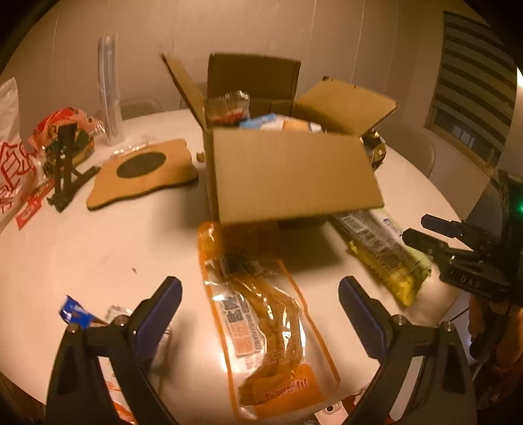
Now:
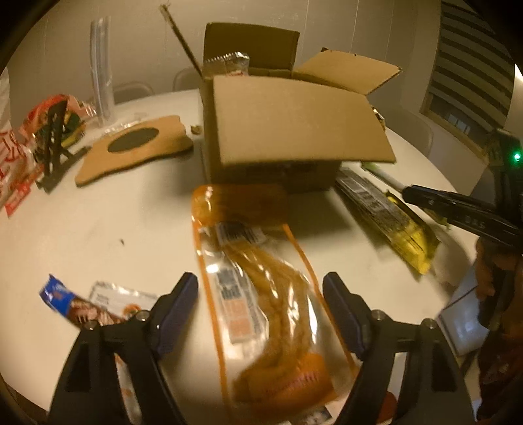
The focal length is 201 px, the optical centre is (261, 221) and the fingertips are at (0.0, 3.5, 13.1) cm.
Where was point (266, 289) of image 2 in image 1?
[264, 312]
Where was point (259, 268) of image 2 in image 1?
[258, 295]
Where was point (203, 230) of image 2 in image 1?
[208, 263]
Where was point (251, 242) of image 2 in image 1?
[250, 273]
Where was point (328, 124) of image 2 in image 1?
[320, 178]
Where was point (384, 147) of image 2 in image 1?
[373, 194]
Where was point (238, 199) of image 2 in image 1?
[238, 233]
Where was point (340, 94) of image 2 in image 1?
[333, 143]
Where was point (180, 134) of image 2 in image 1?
[186, 162]
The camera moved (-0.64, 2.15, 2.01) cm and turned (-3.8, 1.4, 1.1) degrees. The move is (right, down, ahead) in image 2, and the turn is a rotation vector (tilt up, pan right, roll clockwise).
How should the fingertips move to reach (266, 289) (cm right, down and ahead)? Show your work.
In image 1: (264, 312)
Lens distortion: too large to triangulate
Depth by eye ≈ 12.5 cm
Right of the camera ≈ 0.3 cm
Down from the camera ≈ 4.4 cm
Offset = (right, down, depth) - fingertips = (0.3, 4.4, 12.5) - (0.0, 3.5, 13.1) = (0.3, 0.9, -0.6) cm
Between the fingers? yes
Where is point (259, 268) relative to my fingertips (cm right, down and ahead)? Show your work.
In image 1: (258, 295)
Lens distortion: too large to triangulate
Depth by eye ≈ 13.4 cm
Right of the camera = (x - centre x) × depth / focal length = (259 - 261) × 13.4 / 201 = -0.1 cm
Down from the camera = (y - centre y) × depth / focal length = (268 - 221) × 13.4 / 201 = 3.1 cm
Offset = (right, down, depth) - fingertips = (-0.1, 3.1, 13.4) - (0.0, 3.5, 13.1) = (-0.1, -0.4, 0.3) cm
Between the fingers? yes
